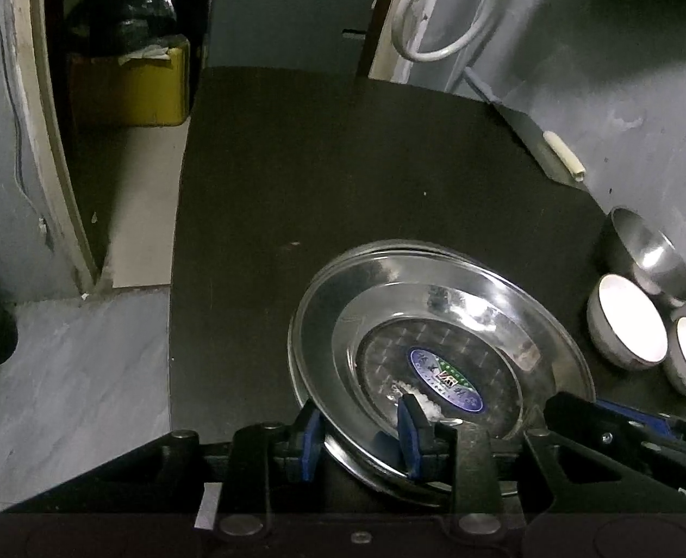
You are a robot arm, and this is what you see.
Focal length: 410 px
Is distance camera to the round steel plate at (443, 315) smaller than 280 mm? (Y/N)
Y.
How far is the surface at (162, 260) from where the picture was taken (millimetres)? Roughly is fine.
1169 mm.
From the camera, how far is the surface at (511, 218) (millimetres)? Roughly is fine.
375 mm.
I need to know: is the surface at (221, 257) nearer the camera than the surface at (108, 439) is? (Y/N)
Y.
